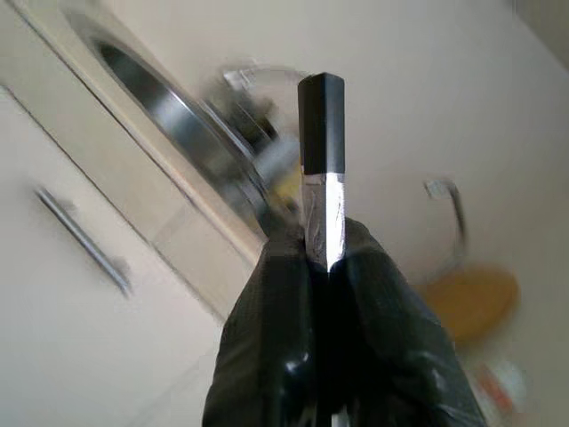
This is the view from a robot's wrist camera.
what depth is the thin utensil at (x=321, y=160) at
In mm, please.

around 77 millimetres

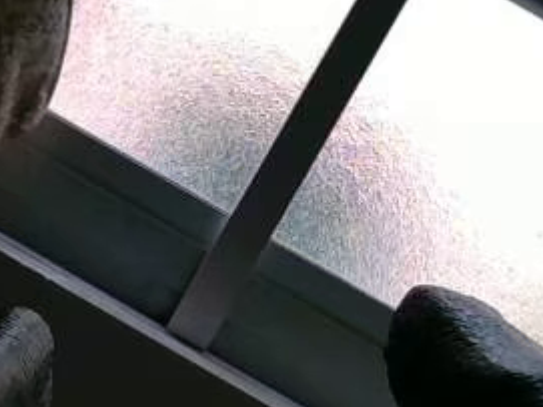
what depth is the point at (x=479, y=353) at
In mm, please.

around 85 millimetres

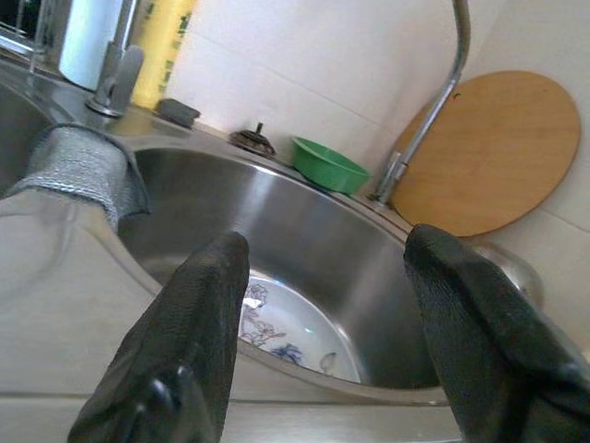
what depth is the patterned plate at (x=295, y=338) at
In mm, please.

around 435 millimetres

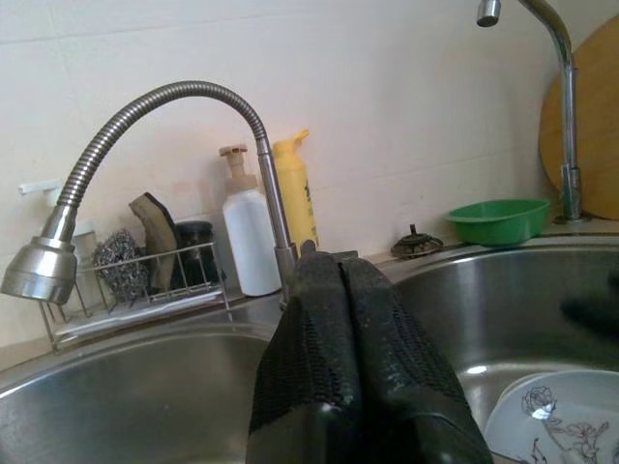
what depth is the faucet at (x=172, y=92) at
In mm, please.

around 340 millimetres

